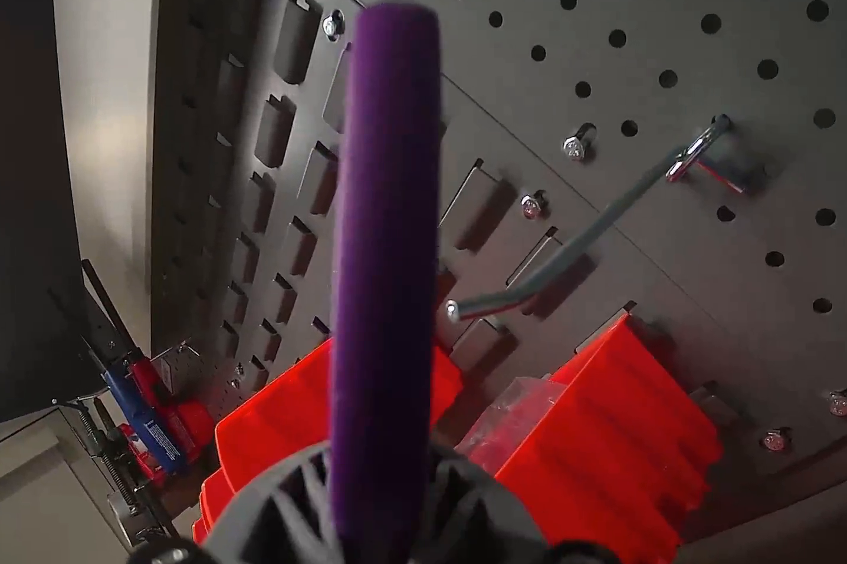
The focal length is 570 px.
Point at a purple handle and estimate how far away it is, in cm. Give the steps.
Pixel: (390, 154)
Endpoints: (332, 348), (432, 353)
Size in the image = sqrt((432 - 332)^2 + (353 - 348)^2) = 100 px
Real size ≈ 1.3 cm
Distance from the camera = focal length * real size / size in the image = 570 * 1.3 / 100 = 7.4 cm
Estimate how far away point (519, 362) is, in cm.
32.7
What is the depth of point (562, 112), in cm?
24.3
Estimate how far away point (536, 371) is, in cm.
32.2
